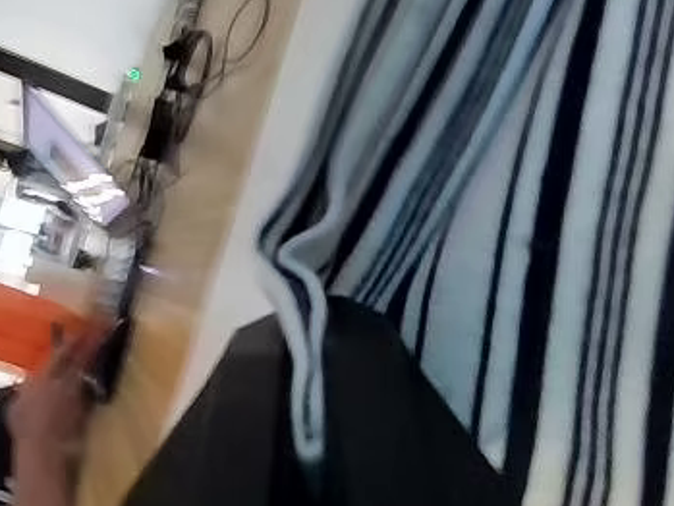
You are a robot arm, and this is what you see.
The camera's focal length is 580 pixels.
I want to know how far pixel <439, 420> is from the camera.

65 mm

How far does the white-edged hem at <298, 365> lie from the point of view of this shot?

71 mm

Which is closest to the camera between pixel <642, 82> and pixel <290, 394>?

Pixel <290, 394>

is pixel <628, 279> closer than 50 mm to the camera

No

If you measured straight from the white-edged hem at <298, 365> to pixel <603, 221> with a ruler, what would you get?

78 mm

